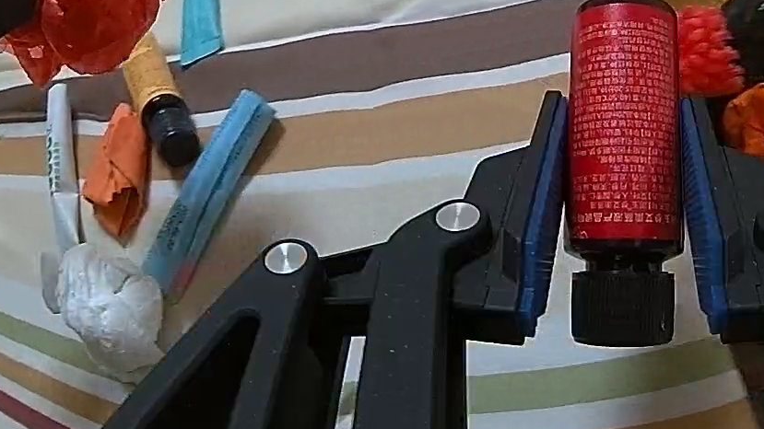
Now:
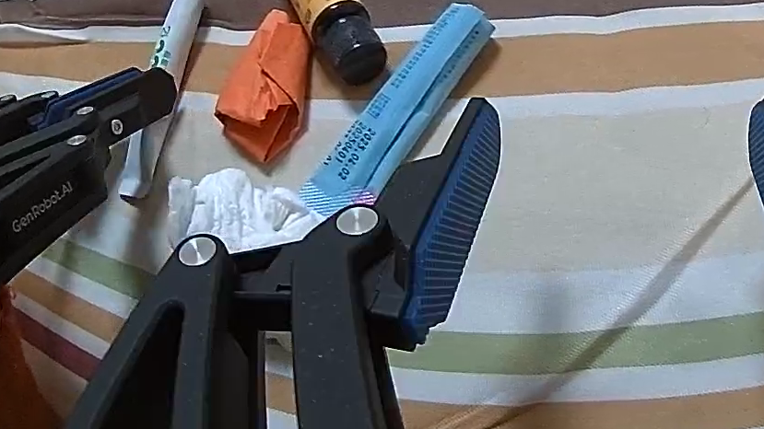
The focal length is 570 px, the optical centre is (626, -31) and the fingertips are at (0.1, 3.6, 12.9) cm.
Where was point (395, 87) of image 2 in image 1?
[200, 170]
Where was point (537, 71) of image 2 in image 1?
[312, 147]
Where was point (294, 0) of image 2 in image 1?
[131, 95]
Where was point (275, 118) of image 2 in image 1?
[121, 199]
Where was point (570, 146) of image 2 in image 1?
[334, 216]
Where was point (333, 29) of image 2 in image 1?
[154, 120]
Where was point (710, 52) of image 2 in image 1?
[454, 121]
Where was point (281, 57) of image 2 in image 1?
[122, 147]
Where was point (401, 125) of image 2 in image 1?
[205, 202]
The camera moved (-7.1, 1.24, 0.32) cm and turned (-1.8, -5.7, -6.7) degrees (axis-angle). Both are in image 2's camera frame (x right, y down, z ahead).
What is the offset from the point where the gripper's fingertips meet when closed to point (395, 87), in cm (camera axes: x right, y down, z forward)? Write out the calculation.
Same point in image 1: (200, 170)
Lens distortion: too large to triangulate
Estimated depth ≈ 16.5 cm
Right of the camera ≈ -7.2 cm
Down from the camera ≈ 3.7 cm
From the fingertips = (right, down, depth) − fingertips = (-7.2, 3.7, 16.5) − (0.1, 3.6, 12.9) = (-7.3, 0.1, 3.6) cm
Would the fingertips close on that exact spot? no
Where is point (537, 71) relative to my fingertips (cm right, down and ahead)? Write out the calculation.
Same point in image 1: (312, 147)
Lens distortion: too large to triangulate
Estimated depth ≈ 18.1 cm
Right of the camera = (x − centre x) × depth ÷ focal length = (537 − 626) × 18.1 ÷ 570 = -2.8 cm
Down from the camera = (y − centre y) × depth ÷ focal length = (71 − (-31)) × 18.1 ÷ 570 = 3.2 cm
From the fingertips = (right, down, depth) − fingertips = (-2.8, 3.2, 18.1) − (0.1, 3.6, 12.9) = (-2.9, -0.4, 5.2) cm
Would the fingertips close on that exact spot? no
